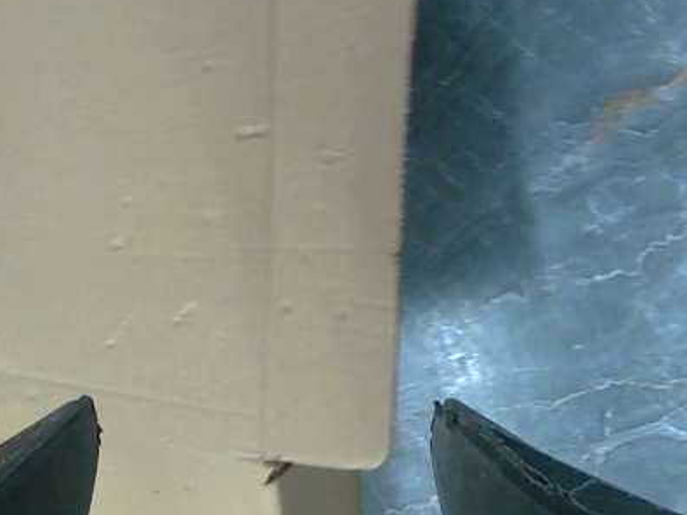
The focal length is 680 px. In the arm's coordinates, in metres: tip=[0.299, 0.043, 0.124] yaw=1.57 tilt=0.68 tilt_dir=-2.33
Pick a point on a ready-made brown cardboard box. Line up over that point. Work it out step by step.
Ready-made brown cardboard box: at (91, 156)
Going straight down, the gripper lands at: (362, 328)
Error right in the picture ≈ -0.128 m
Error up in the picture ≈ 0.032 m
Picture right, in the arm's axes = (cos(yaw), sin(yaw)) = (cos(1.57), sin(1.57)) = (0.001, 1.000)
Picture up, in the arm's axes = (-sin(yaw), cos(yaw)) = (-1.000, 0.001)
Move = error right × picture right + error up × picture up = -0.128 × (0.001, 1.000) + 0.032 × (-1.000, 0.001) = (-0.032, -0.128) m
Goal = tip + move = (0.299, 0.043) + (-0.032, -0.128) = (0.267, -0.085) m
Distance to move = √((-0.032)² + (-0.128)²) = 0.132 m
Already lined up (within 0.02 m)? 0.132 ≥ 0.02, so no
